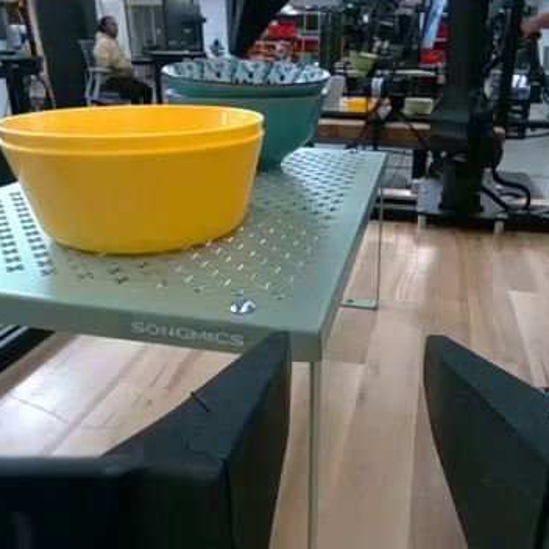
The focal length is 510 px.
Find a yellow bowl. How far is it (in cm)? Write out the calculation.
Position in the image: (122, 203)
Edges: (27, 197), (248, 192)
Size in pixels = sqrt((248 - 27)^2 + (197 - 192)^2) = 221 px
True size: about 9.8 cm
Depth = focal length * true size / size in pixels = 510 * 9.8 / 221 = 22.6 cm
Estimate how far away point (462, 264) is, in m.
0.62
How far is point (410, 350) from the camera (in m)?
0.43
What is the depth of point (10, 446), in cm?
31.9
